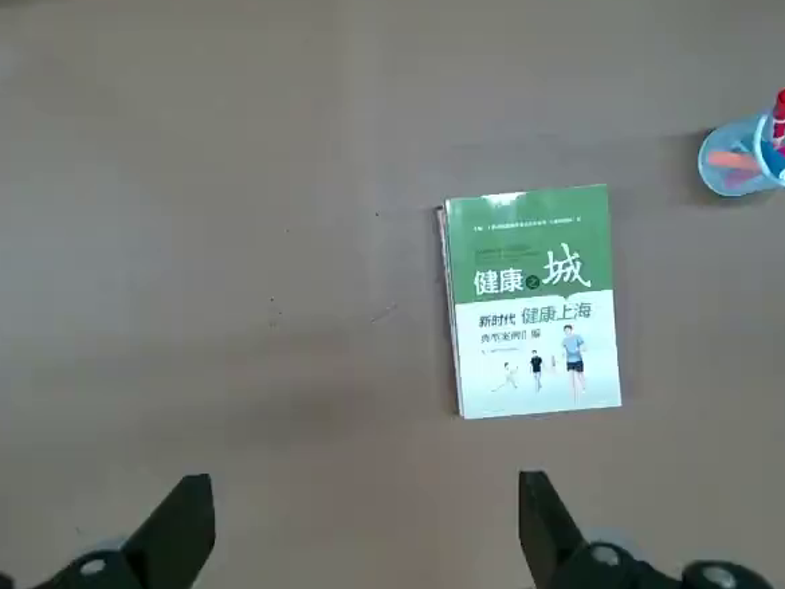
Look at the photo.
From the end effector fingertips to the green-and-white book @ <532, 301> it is 43.2 centimetres.
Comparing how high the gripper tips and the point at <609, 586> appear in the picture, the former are higher.
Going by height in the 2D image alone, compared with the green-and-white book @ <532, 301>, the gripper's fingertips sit lower.
